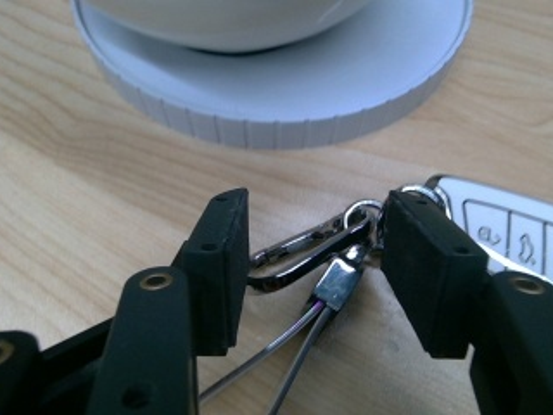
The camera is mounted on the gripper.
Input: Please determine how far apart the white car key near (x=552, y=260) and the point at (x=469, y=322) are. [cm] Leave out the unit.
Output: 5.0
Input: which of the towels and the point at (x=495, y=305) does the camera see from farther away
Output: no towels in this image
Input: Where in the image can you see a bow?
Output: no bow in view
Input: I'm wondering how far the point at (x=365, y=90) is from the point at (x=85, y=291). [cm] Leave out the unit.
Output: 11.2
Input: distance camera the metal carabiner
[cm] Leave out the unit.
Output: 12.0
